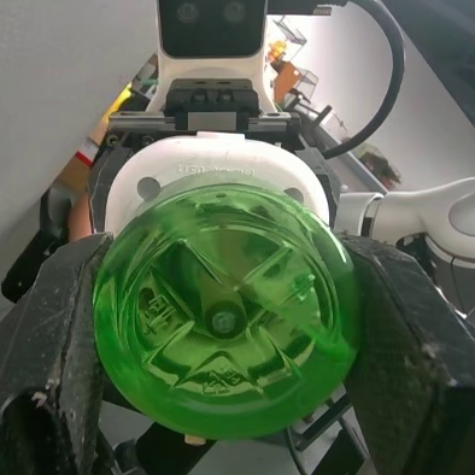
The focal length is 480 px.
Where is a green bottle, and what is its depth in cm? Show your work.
Position in the image: (226, 299)
Opposite edges: (124, 230), (329, 394)
Span in the image = √((329 - 124)² + (394 - 230)²) = 263 px
Actual span ≈ 4.4 cm
Depth = focal length · actual span / span in the image = 480 · 4.4 / 263 = 8.0 cm
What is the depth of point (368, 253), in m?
0.082
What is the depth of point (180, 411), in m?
0.083
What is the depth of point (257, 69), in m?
0.184
